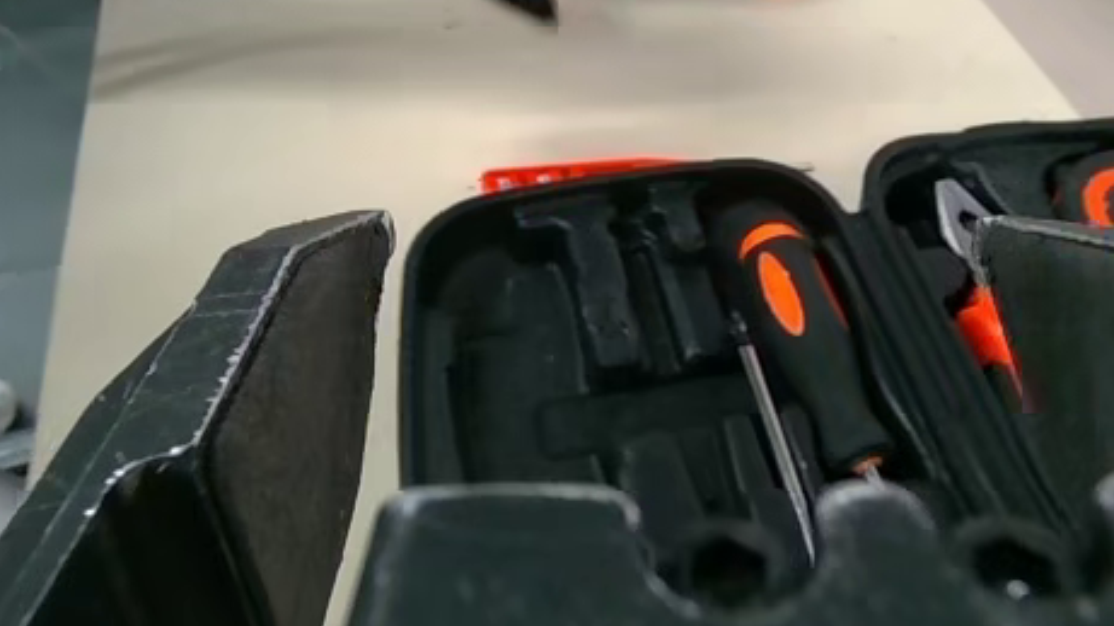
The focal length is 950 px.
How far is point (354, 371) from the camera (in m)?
0.089
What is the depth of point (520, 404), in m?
0.277
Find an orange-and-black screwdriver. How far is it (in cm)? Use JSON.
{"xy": [776, 286], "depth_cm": 28.8}
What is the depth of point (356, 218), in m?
0.097
